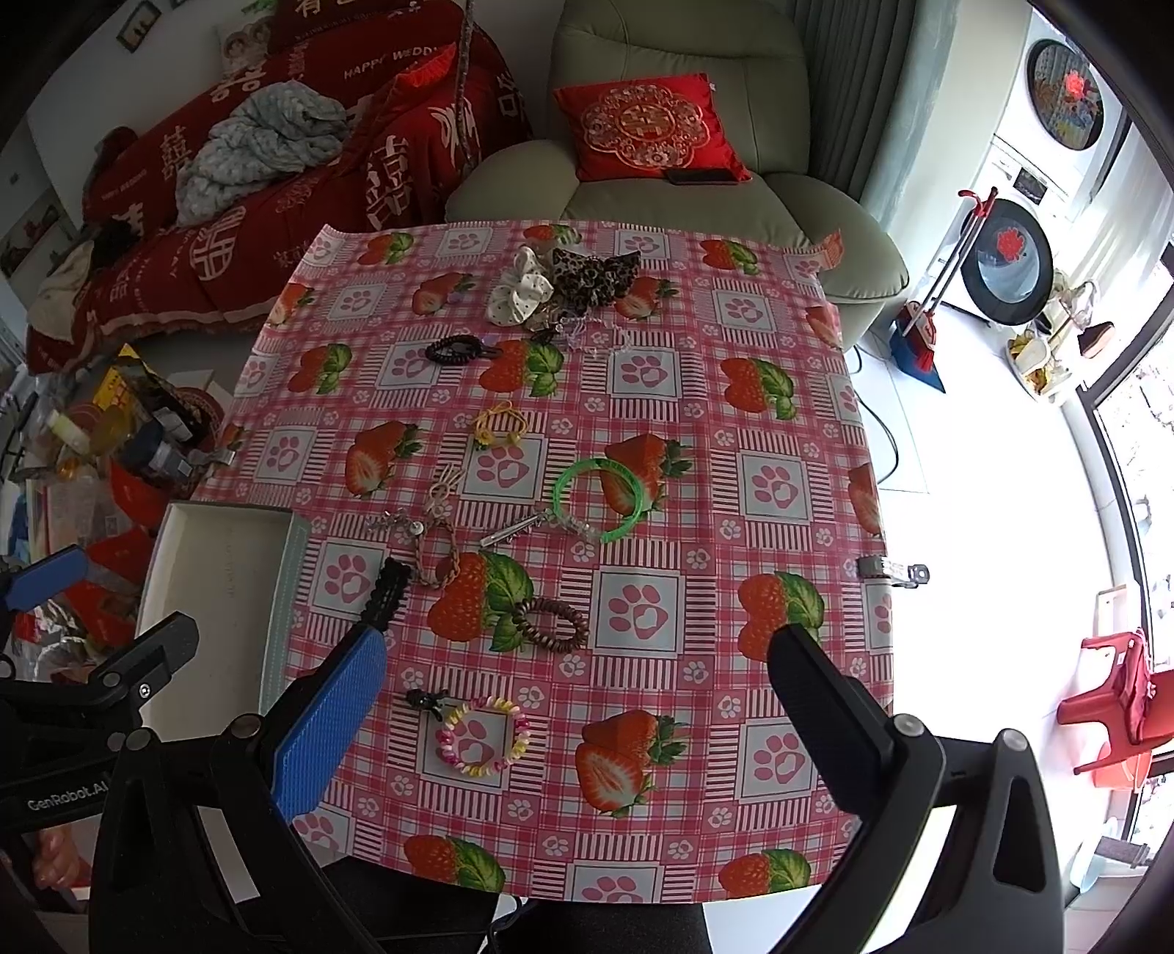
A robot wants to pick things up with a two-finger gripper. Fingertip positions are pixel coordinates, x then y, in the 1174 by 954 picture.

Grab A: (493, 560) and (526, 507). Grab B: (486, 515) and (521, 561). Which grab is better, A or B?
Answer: B

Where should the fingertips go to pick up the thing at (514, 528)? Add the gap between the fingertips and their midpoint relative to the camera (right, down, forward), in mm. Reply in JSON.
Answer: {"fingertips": [[492, 509], [528, 558]], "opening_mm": 53, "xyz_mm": [-54, 26, 371]}

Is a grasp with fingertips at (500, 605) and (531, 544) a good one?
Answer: No

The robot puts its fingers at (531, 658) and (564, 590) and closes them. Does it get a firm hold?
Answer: Yes

